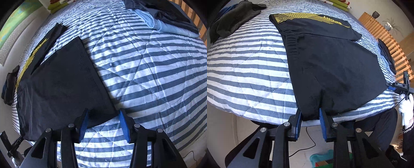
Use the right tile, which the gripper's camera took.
Of the striped quilt seen at (246,64) and point (360,60), which lies nearer to the camera? Tell me briefly. -> The striped quilt seen at (246,64), I think.
Range to the black T-shirt seen at (330,67), in centimetres? Tell me briefly. -> 17.5 cm.
How far off is the black T-shirt seen at (330,67) from the striped quilt seen at (246,64), in centimetres? Tell me briefly. -> Roughly 18.7 cm in a straight line.
